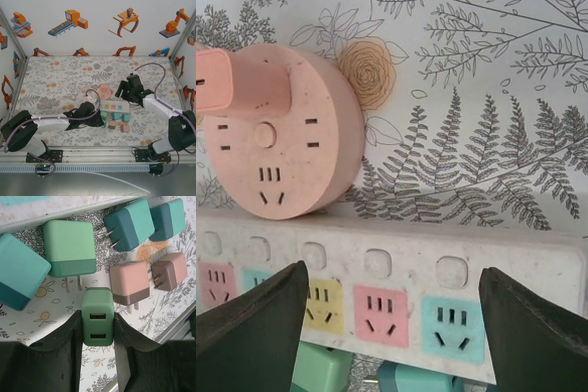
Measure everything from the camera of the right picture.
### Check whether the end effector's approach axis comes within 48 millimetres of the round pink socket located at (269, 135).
No.

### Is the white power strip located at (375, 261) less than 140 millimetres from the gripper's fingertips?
Yes.

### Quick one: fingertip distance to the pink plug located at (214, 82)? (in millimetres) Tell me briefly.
That's about 124 millimetres.

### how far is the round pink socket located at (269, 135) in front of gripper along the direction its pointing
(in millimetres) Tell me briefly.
Estimated 104 millimetres.

